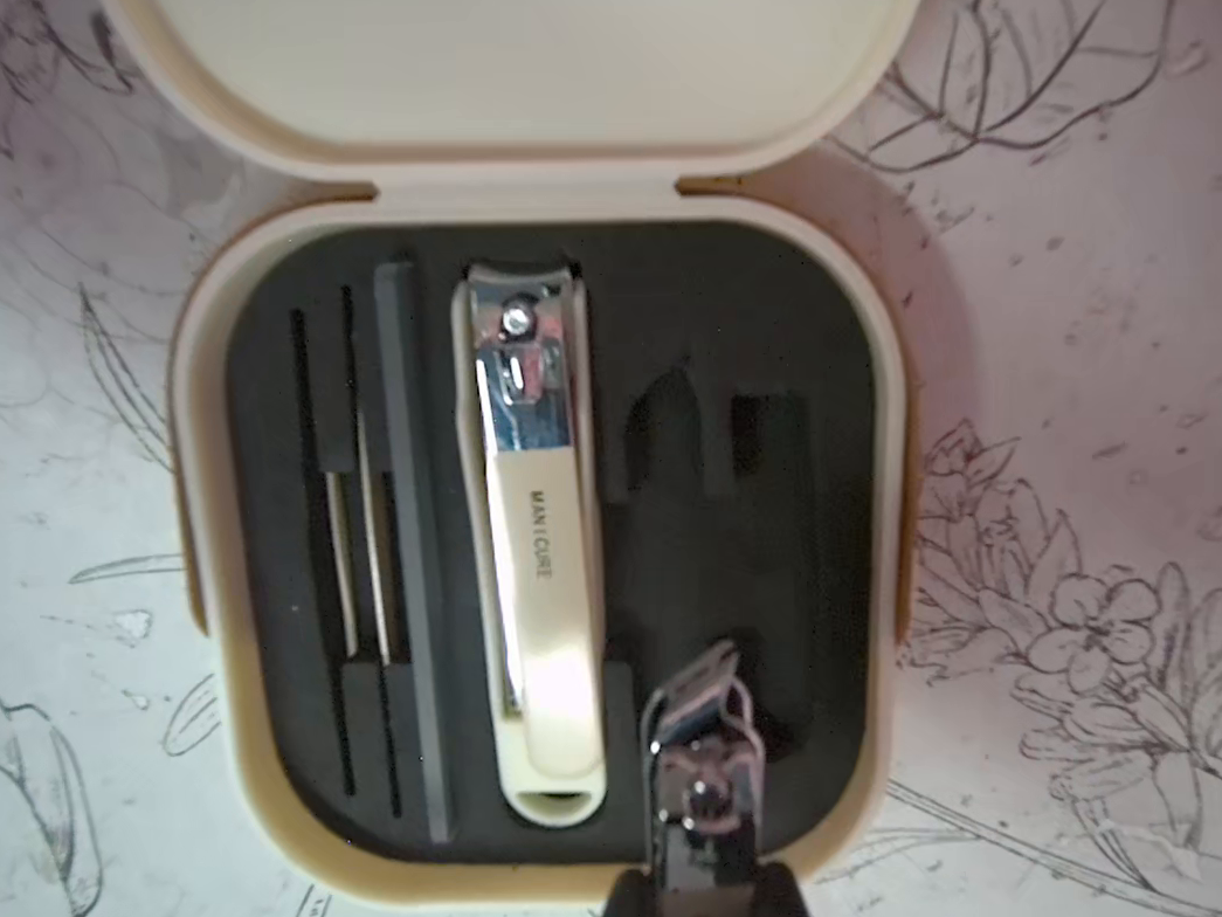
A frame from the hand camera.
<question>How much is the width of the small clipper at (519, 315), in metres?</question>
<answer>0.018</answer>
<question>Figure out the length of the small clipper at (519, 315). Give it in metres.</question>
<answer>0.087</answer>
